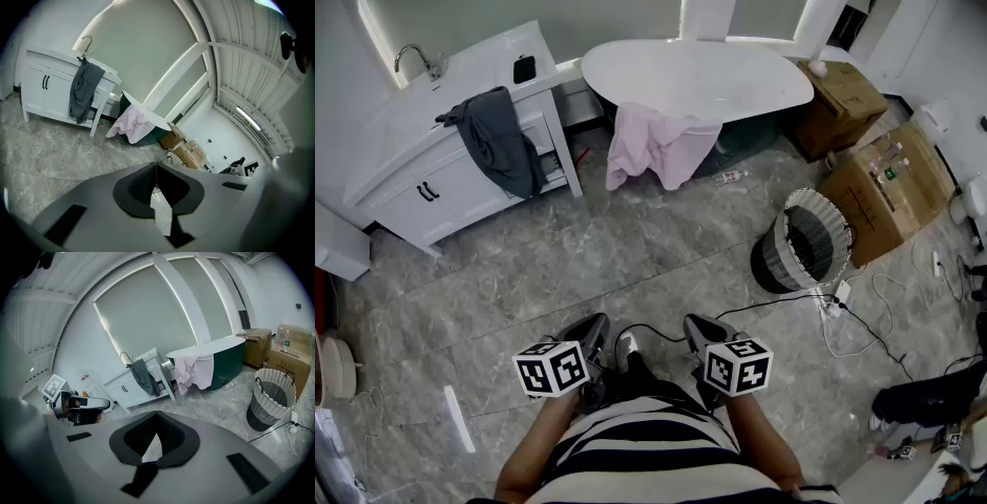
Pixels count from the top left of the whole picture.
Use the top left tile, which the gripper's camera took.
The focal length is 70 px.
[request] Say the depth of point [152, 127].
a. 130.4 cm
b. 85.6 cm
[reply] b.
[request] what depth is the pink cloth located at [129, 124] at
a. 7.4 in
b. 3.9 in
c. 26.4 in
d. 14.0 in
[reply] c.
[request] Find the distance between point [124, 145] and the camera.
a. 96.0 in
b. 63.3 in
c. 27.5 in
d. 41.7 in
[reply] d.
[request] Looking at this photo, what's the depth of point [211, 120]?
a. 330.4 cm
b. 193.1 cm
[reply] a.
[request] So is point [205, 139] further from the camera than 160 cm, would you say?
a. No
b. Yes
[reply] b.
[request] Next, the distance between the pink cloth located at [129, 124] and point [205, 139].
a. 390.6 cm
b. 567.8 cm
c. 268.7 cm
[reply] a.
